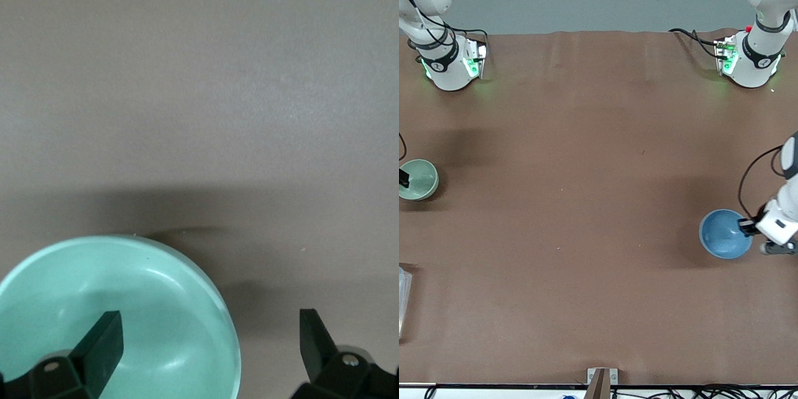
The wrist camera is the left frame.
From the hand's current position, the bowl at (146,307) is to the left.
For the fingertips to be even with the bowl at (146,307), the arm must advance 4.1 cm.
